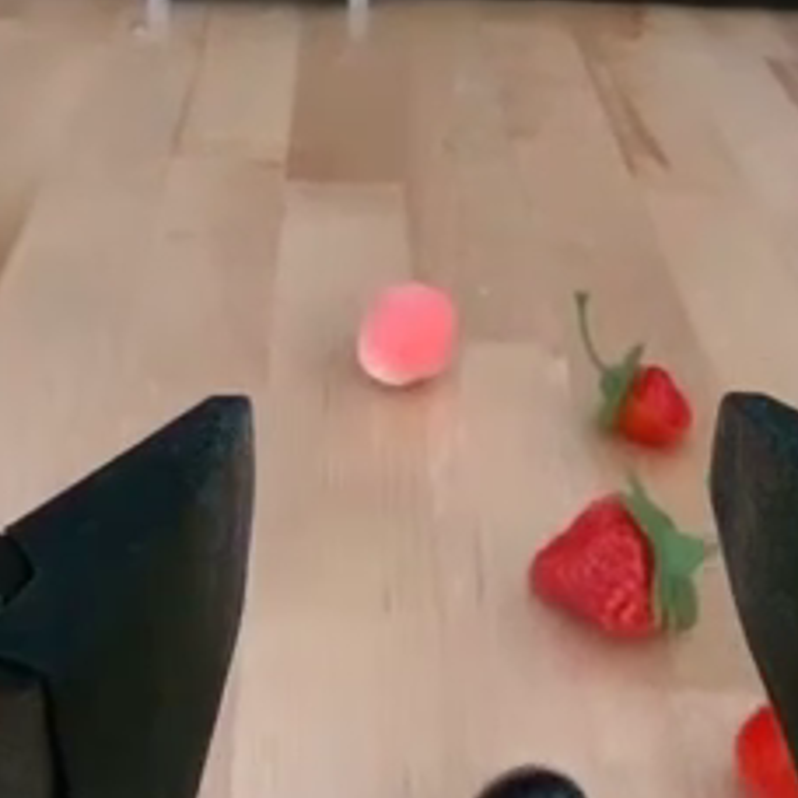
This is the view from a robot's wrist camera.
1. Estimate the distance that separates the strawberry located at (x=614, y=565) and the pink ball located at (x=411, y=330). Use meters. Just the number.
0.101
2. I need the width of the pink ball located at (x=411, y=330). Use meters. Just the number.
0.030
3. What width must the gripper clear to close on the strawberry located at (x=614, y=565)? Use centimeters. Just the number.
3.7
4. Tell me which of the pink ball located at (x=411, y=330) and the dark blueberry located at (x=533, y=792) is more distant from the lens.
pink ball
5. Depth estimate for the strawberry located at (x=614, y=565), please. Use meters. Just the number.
0.267
